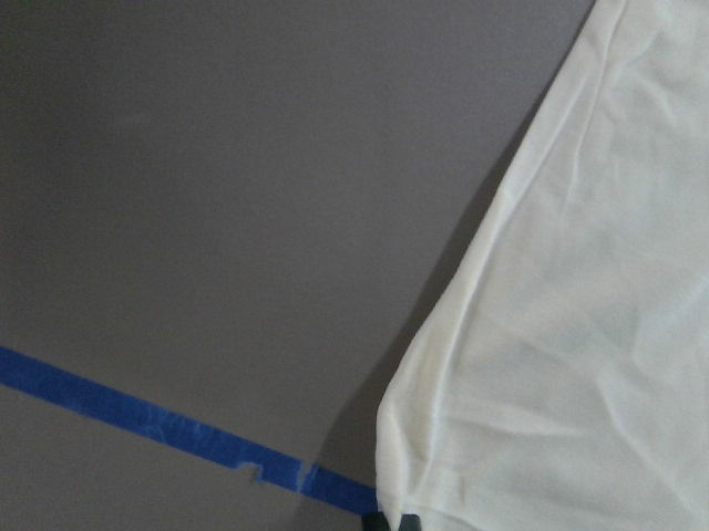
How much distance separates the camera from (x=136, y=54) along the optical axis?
144mm

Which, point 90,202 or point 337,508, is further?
point 337,508

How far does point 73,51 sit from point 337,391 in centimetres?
12.4

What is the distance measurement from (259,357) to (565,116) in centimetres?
12.8

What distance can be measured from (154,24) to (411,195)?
0.293ft

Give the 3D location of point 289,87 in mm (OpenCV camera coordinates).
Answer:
(-19, -54, 154)

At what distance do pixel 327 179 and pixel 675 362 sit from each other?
143 mm

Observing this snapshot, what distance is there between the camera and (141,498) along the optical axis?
0.155 m

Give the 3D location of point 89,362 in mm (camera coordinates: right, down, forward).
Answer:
(-77, 27, 148)

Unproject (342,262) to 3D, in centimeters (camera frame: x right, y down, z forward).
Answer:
(-0.4, -0.2, 16.2)

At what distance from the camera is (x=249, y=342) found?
158 millimetres

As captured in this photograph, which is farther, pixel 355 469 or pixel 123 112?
pixel 355 469

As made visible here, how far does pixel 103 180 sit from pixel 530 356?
5.74 inches

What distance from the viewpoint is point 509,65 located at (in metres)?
0.167

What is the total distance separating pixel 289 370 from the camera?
0.161 m

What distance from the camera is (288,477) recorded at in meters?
0.164

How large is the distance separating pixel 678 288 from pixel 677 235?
19 mm

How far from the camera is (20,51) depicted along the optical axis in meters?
0.138

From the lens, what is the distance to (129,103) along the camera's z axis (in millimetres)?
145

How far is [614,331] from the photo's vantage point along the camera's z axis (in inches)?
7.23

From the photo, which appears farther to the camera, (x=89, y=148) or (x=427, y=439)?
(x=427, y=439)
